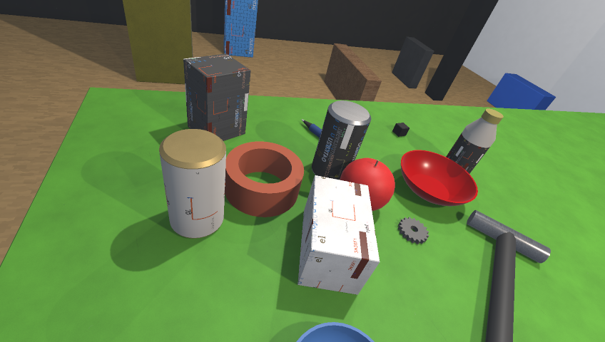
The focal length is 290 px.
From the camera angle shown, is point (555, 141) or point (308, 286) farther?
point (555, 141)

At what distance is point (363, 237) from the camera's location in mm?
323

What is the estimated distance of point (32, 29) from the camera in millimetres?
2007

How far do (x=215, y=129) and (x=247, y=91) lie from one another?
0.270 ft

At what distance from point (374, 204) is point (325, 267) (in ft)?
0.457

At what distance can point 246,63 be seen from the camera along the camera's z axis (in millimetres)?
2284

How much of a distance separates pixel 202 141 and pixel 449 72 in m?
2.482

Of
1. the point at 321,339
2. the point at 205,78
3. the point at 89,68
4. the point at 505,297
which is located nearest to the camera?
the point at 321,339

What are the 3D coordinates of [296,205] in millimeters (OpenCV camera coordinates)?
(-9, 51, 438)

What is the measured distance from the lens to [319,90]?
7.146ft

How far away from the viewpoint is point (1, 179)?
108.0 centimetres

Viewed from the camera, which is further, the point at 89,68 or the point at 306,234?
the point at 89,68

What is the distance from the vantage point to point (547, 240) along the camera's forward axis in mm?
491

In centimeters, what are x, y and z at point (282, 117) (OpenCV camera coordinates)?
(-4.2, -11.1, 61.5)

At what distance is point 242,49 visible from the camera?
7.649 ft

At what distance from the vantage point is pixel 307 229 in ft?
1.172

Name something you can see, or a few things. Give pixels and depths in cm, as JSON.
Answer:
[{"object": "can", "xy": [194, 181], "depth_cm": 29.8}, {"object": "box", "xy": [337, 236], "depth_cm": 31.6}, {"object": "hammer", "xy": [504, 272], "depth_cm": 38.9}, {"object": "gear", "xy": [411, 234], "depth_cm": 42.9}]

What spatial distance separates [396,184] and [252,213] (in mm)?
266
